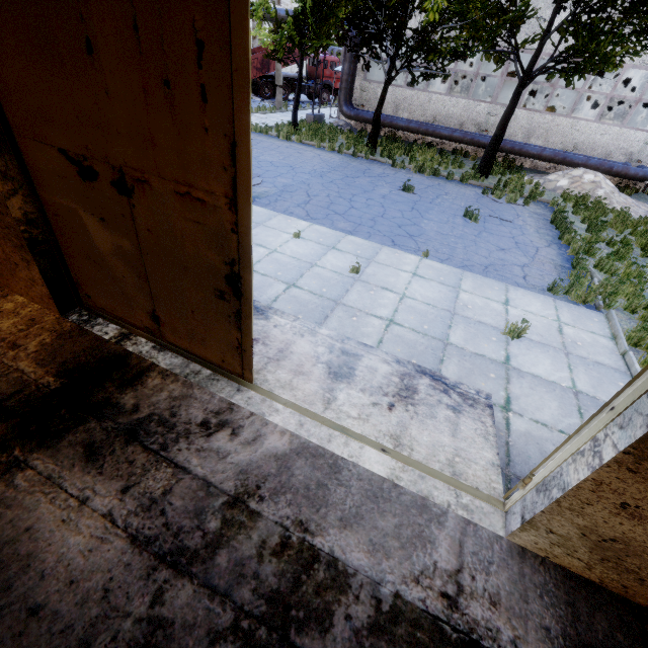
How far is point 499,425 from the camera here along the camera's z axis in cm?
429

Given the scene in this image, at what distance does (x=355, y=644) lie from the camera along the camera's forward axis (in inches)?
86.4

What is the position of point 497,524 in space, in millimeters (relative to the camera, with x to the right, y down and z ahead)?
(1564, 1810, 2918)

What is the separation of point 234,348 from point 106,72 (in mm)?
2480

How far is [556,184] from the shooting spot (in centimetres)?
1559

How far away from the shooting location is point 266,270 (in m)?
6.54

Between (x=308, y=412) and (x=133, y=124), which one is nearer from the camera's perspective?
(x=133, y=124)

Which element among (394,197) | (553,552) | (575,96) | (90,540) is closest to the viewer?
(90,540)

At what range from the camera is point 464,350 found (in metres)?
5.39

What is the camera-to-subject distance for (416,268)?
7457mm

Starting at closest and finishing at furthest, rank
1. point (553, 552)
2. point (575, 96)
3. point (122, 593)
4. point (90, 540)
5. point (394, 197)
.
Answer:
point (122, 593), point (90, 540), point (553, 552), point (394, 197), point (575, 96)

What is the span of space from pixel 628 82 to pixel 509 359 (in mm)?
32309

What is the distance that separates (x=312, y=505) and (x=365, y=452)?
2.47ft

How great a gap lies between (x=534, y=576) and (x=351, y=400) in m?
2.19

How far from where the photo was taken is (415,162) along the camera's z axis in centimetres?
1558

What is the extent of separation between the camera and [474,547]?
2.75m

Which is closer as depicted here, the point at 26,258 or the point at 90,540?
the point at 90,540

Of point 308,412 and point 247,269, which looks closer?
point 247,269

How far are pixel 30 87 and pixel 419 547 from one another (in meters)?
5.06

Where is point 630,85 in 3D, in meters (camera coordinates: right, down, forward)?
(23.81, -18.54, 25.19)

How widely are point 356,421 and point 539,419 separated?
2.74 metres

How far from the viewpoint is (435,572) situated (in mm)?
2576

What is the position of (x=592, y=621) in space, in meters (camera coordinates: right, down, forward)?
(2.05, 2.26, 2.46)
